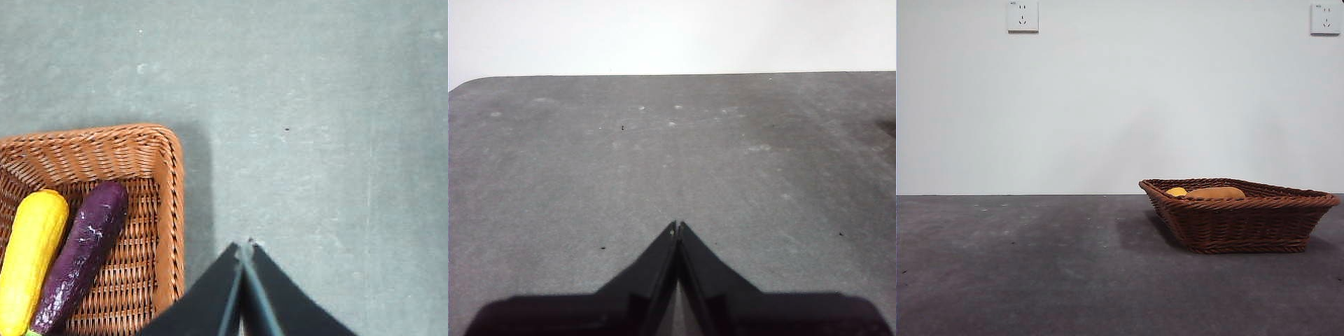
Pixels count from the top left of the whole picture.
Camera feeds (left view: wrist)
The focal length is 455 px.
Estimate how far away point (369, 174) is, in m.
0.474
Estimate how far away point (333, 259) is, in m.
0.439
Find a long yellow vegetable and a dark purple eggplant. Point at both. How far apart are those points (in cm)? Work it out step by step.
Long yellow vegetable: at (32, 263), depth ~ 39.2 cm
Dark purple eggplant: at (80, 257), depth ~ 39.1 cm
Offset in the image plane ~ 4.2 cm
Depth offset = 39.2 - 39.1 = 0.1 cm
Straight-line distance = sqrt(offset in the image plane**2 + depth offset**2) = sqrt(4.2**2 + 0.1**2) = 4.2 cm
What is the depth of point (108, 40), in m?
0.551
